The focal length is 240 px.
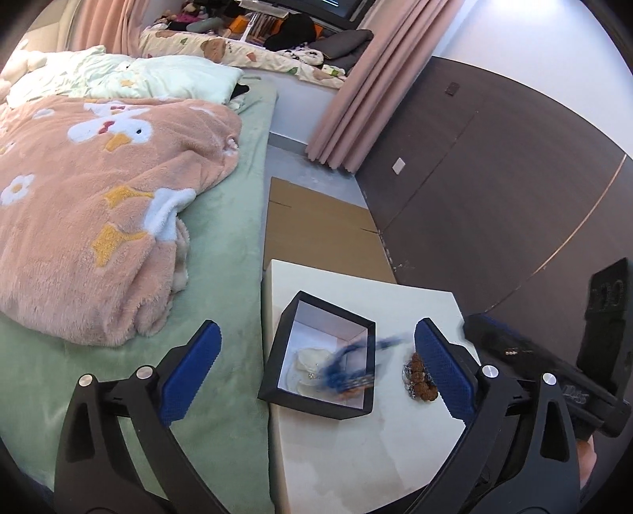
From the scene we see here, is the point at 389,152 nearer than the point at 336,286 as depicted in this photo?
No

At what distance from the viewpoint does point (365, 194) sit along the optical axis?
169.5 cm

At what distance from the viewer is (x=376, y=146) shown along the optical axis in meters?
1.692

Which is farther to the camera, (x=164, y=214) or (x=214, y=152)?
(x=214, y=152)

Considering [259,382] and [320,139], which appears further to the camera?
[320,139]

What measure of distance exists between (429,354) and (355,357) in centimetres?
18.7

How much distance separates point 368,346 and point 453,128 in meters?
1.263

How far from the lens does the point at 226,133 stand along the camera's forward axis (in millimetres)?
466

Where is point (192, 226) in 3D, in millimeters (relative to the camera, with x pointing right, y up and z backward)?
(-188, 41, -333)

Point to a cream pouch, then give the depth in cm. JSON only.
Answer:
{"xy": [309, 357], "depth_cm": 27.5}

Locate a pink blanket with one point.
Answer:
[87, 206]

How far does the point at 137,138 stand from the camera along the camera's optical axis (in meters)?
0.270

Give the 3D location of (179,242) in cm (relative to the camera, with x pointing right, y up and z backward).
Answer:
(-16.8, 1.3, -26.4)

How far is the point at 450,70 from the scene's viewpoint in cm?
102.1

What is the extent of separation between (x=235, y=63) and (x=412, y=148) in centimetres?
126.8

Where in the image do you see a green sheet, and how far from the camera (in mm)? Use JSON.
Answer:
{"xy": [233, 253], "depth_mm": 341}

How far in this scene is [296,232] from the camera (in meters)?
1.147

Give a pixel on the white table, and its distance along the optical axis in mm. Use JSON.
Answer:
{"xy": [356, 459], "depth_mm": 207}

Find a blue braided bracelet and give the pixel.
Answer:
(347, 367)

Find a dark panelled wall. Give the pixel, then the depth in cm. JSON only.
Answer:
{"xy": [495, 206], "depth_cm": 77.0}

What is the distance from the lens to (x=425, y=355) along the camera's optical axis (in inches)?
3.69

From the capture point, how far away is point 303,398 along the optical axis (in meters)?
0.190

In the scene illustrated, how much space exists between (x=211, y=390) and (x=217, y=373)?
22 millimetres
